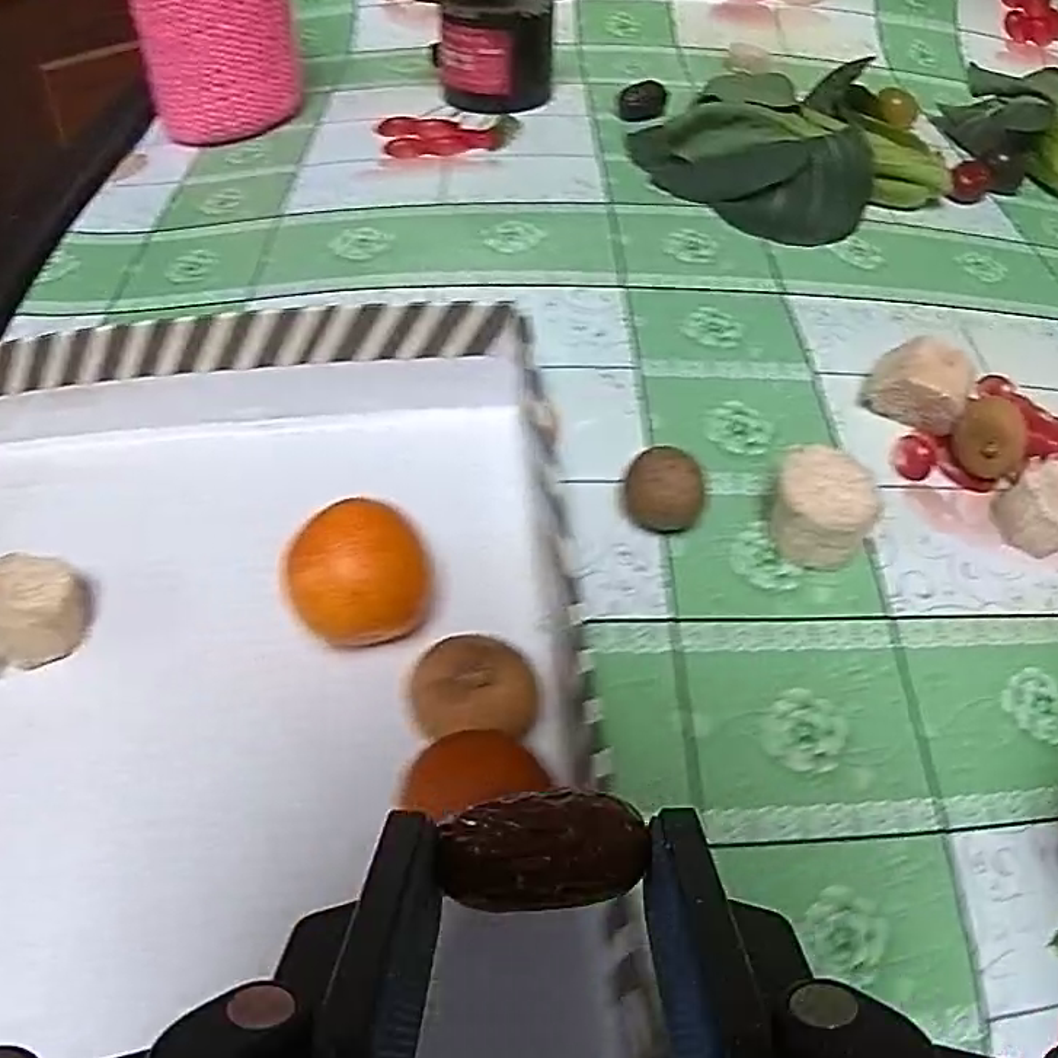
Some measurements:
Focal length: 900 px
Is the orange at (x=360, y=561) too wide for fingers limited to a 72 mm opening?
Answer: No.
What horizontal direction, left or right, takes the orange at (x=360, y=561) to the beige chunk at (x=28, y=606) in this picture?
Answer: Left.
Given that the kiwi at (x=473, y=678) won't move, must the beige chunk go left or right to reach it?
Answer: Right.
